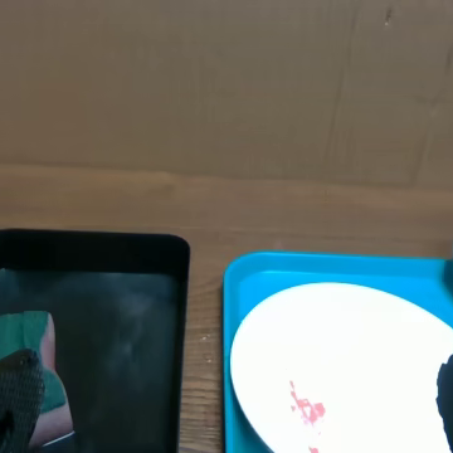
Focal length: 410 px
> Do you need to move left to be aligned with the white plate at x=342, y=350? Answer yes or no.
no
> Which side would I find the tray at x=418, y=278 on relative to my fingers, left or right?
right
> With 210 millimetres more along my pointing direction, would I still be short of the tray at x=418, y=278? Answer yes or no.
yes
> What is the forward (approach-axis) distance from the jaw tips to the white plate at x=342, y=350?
6.9 inches
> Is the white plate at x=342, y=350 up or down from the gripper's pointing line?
down
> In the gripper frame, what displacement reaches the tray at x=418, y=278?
right by 7.1 inches, down by 6.3 inches, forward by 11.1 inches
